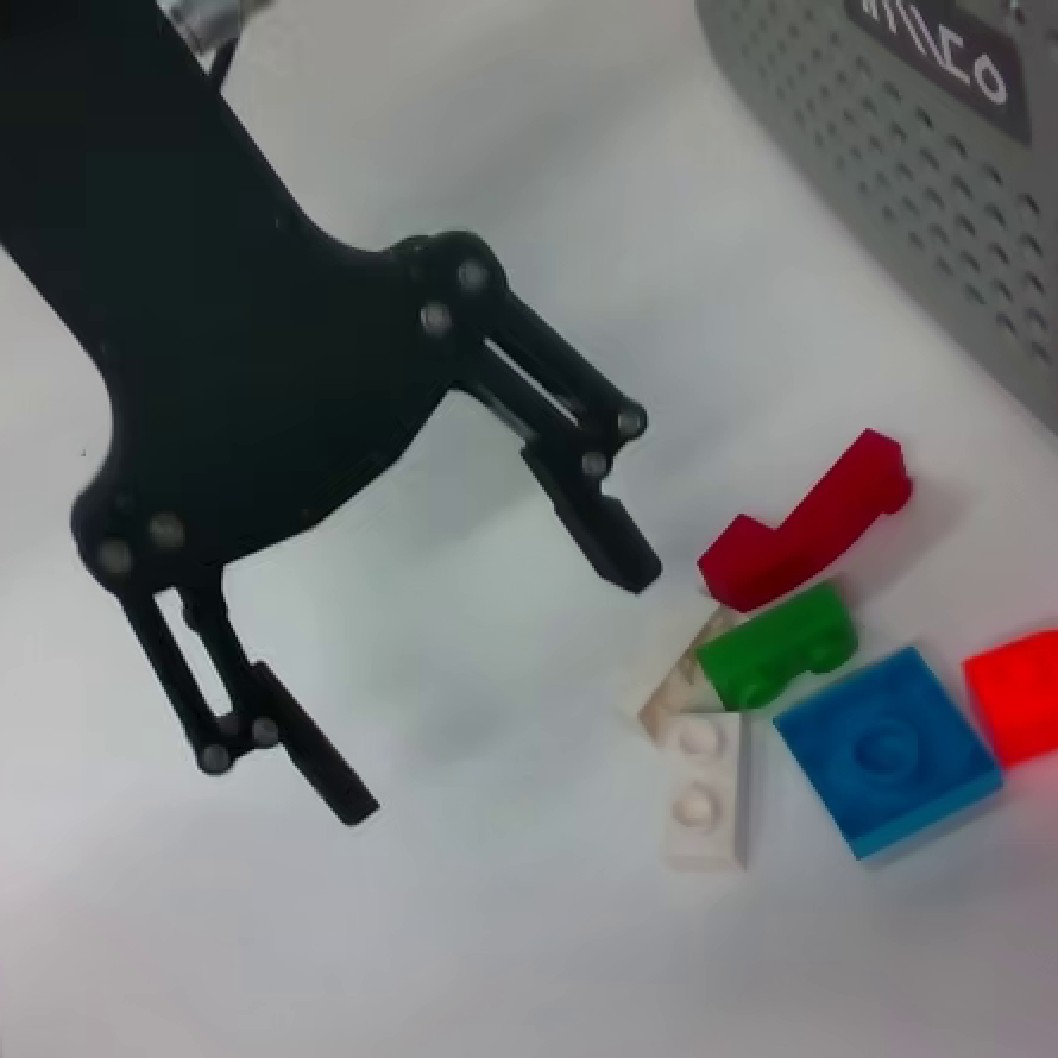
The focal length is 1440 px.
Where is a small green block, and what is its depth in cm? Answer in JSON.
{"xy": [804, 635], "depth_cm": 30.2}
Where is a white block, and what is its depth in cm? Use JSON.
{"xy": [704, 742], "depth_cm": 30.6}
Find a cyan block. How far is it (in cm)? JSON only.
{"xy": [895, 759], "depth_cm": 28.2}
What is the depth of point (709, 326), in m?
0.370
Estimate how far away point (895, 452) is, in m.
0.313
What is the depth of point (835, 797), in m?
0.283
